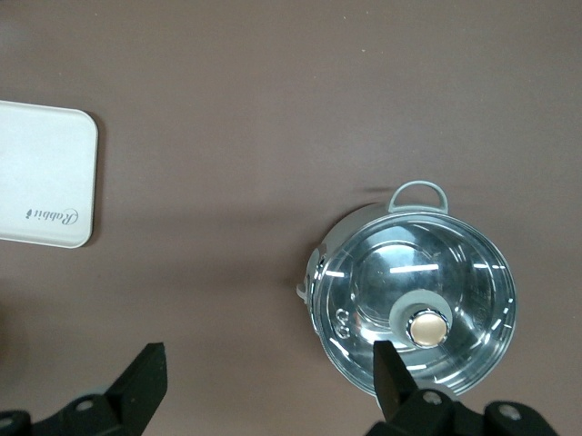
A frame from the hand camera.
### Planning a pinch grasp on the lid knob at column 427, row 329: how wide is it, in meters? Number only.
0.043

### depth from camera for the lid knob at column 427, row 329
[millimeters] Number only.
368

